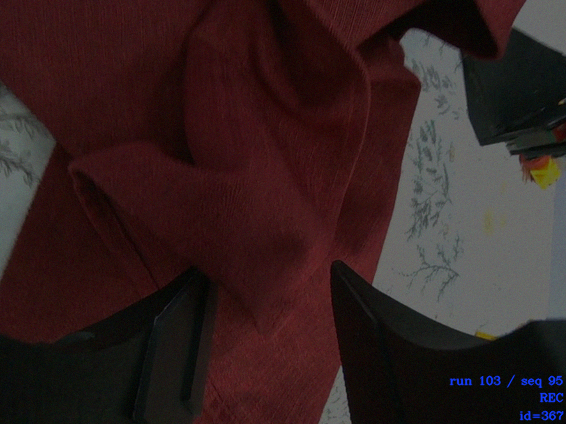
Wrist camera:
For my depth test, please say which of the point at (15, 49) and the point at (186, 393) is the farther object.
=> point at (15, 49)
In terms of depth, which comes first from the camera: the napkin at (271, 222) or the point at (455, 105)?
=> napkin at (271, 222)
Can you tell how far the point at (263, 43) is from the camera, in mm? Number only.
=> 167
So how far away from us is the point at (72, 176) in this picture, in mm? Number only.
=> 127
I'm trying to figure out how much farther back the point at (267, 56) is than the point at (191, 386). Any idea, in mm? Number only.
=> 67
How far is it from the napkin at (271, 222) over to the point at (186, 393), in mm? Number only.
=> 57
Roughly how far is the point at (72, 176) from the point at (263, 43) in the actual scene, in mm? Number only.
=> 97
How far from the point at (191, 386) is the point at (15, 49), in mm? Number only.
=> 118
